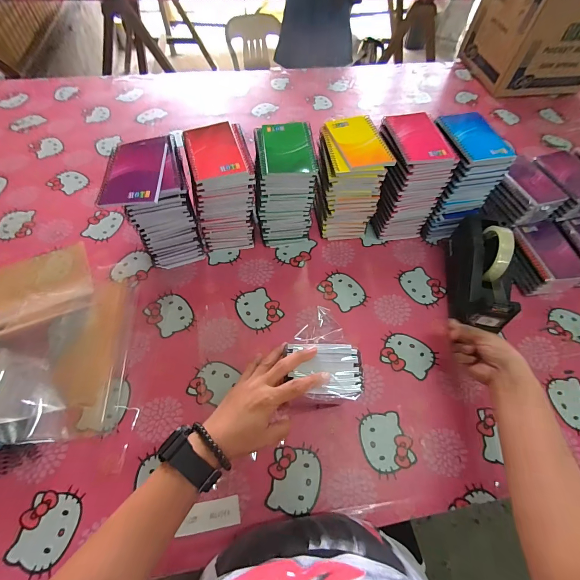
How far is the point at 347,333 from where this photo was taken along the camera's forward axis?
1.717 ft

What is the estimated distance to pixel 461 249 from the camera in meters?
0.557

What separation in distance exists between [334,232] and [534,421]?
1.410 ft

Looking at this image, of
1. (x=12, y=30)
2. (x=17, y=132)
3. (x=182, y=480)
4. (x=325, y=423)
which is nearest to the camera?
(x=182, y=480)

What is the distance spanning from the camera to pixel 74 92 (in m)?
0.880

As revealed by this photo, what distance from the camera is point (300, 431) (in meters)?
0.448

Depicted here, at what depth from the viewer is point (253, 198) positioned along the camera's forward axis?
1.661ft

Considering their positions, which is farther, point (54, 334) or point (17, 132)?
point (17, 132)

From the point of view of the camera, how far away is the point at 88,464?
414 mm

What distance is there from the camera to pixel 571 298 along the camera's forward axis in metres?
0.571

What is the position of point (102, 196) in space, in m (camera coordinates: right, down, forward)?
(-0.270, -0.136, 0.432)

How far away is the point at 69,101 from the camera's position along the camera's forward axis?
2.837 ft

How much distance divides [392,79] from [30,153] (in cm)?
108.2

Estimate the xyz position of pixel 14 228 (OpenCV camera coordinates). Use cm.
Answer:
(-57.0, -12.8, 61.8)

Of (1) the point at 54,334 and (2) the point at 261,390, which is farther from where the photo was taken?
(1) the point at 54,334

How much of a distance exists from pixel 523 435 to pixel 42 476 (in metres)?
0.616

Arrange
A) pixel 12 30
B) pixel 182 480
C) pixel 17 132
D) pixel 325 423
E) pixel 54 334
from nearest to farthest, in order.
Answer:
pixel 182 480 → pixel 325 423 → pixel 54 334 → pixel 17 132 → pixel 12 30

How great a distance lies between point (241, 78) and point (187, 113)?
0.262 m

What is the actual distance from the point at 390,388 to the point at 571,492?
0.729ft

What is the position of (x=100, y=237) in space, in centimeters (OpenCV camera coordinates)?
(-39.0, -10.8, 61.7)

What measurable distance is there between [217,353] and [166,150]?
0.342 meters

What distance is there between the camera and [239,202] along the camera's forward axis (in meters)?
0.508

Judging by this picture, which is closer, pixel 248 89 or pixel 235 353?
pixel 235 353
